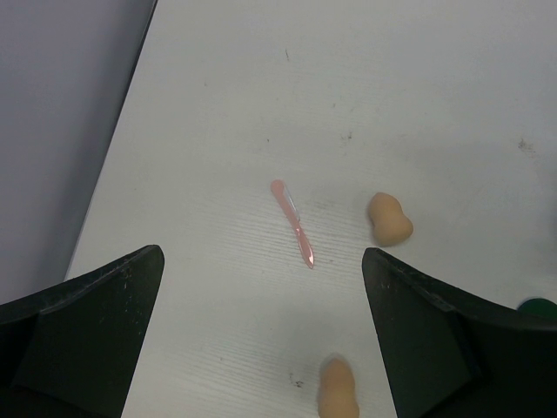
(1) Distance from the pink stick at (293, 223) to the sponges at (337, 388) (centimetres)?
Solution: 16.9 centimeters or so.
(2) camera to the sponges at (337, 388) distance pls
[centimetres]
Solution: About 31.4 centimeters.
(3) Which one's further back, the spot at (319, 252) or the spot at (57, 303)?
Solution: The spot at (319, 252) is the farther one.
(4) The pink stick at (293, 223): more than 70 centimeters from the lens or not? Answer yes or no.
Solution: no
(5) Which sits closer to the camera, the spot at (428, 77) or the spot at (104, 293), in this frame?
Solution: The spot at (104, 293), I think.
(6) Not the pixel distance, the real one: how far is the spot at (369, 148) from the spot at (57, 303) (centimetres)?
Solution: It comes to 35.7 centimeters.
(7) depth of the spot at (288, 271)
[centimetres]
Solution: Maybe 36.7 centimeters.
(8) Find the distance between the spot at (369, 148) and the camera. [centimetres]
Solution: It's about 38.6 centimeters away.
